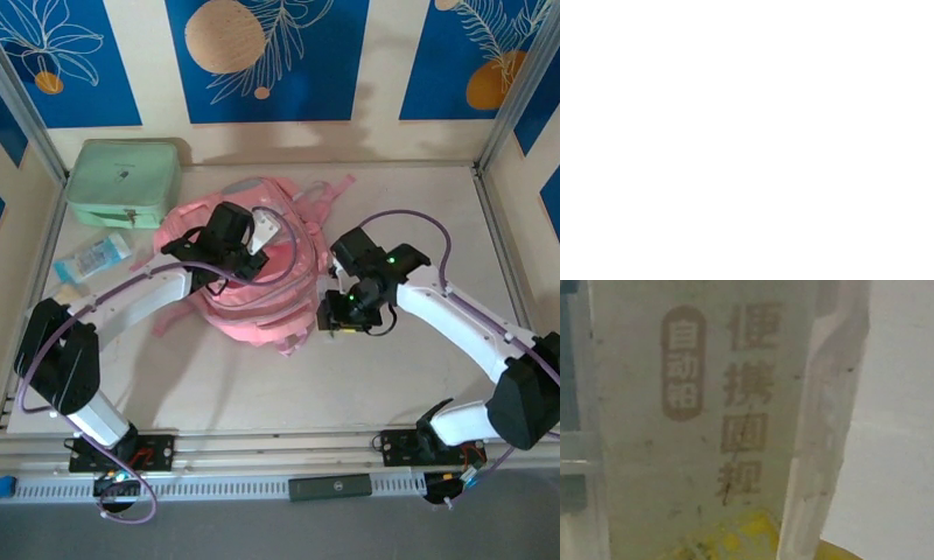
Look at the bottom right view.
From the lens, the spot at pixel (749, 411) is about seven centimetres away.
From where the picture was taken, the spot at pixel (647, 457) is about seven centimetres away.
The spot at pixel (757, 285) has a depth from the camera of six centimetres.
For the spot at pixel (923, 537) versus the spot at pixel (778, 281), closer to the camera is the spot at pixel (778, 281).
